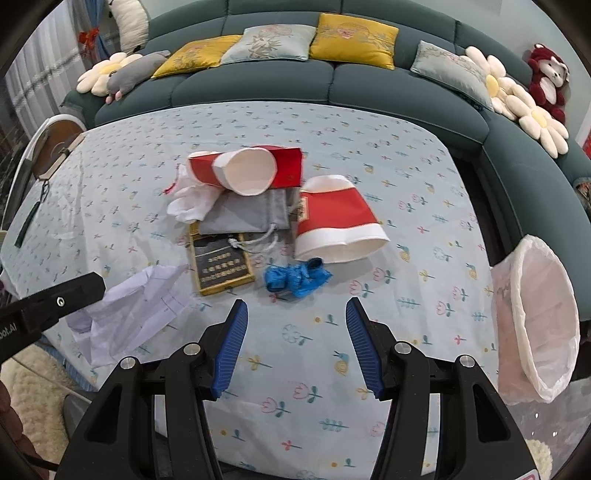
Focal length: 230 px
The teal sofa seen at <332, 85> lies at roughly 68.8 cm from the camera.
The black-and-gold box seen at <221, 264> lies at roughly 21.2 cm from the camera.
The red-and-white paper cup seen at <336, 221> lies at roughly 21.1 cm from the camera.
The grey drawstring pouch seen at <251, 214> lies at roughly 23.5 cm from the camera.
